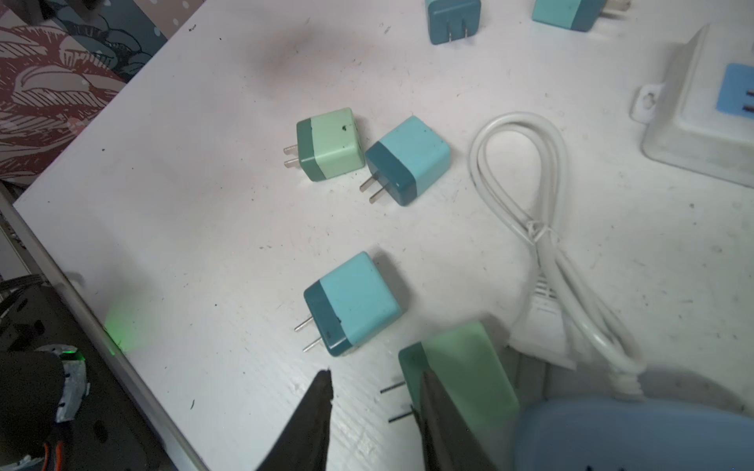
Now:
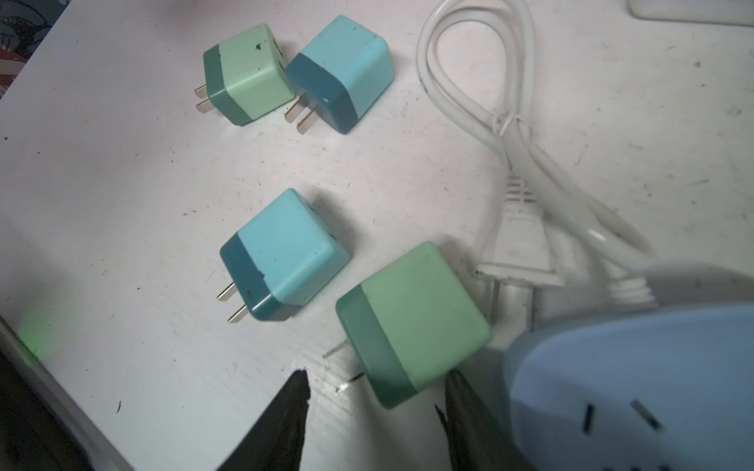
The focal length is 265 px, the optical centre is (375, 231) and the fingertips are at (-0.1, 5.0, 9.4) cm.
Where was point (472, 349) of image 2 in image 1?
[505, 417]
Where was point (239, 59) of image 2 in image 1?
[328, 135]
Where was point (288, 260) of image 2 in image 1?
[361, 312]
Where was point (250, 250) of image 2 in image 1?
[330, 298]
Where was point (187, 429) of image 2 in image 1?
[252, 434]
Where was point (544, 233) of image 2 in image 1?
[563, 324]
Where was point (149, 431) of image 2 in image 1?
[218, 430]
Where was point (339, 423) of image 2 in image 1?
[383, 450]
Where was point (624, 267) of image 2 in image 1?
[620, 369]
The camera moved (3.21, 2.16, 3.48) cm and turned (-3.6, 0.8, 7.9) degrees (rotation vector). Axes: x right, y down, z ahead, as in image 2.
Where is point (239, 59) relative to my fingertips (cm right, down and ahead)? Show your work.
In image 1: (328, 135)
Lens distortion: small
Without the rotation = (328, 135) rotated by (3.6, -0.8, -7.9) degrees = (309, 123)
Parallax in x = 309 − 239 = 70 px
Pixels from centre = 309 − 375 = -66 px
Depth = (focal length × move right − pixels from centre × move ahead) / parallax = (265 × 3.21 − (-66) × 3.48) / 70 = (850.65 − (-229.68)) / 70 = 1080.33 / 70 = 15.4 cm
Right of the camera ≈ -8.0 cm
Down from the camera ≈ -9.4 cm
From the fingertips = (right, down, depth) − fingertips = (-8.0, -9.4, 15.4) − (-0.1, 5.0, 9.4) = (-7.9, -14.4, 6.0) cm
Would the fingertips close on that exact spot? no
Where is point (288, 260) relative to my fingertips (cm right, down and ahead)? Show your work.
In image 1: (361, 312)
Lens distortion: small
Without the rotation = (361, 312) rotated by (3.6, -0.8, -7.9) degrees = (368, 296)
Parallax in x = 368 − 288 = 80 px
Pixels from centre = 368 − 375 = -7 px
Depth = (focal length × move right − pixels from centre × move ahead) / parallax = (265 × 3.21 − (-7) × 3.48) / 80 = (850.65 − (-24.36)) / 80 = 875.01 / 80 = 10.9 cm
Right of the camera = (x − centre x) × depth / focal length = (288 − 375) × 10.9 / 265 = -3.6 cm
Down from the camera = (y − centre y) × depth / focal length = (260 − 231) × 10.9 / 265 = 1.2 cm
From the fingertips = (right, down, depth) − fingertips = (-3.6, 1.2, 10.9) − (-0.1, 5.0, 9.4) = (-3.5, -3.8, 1.5) cm
Would the fingertips close on that exact spot? no
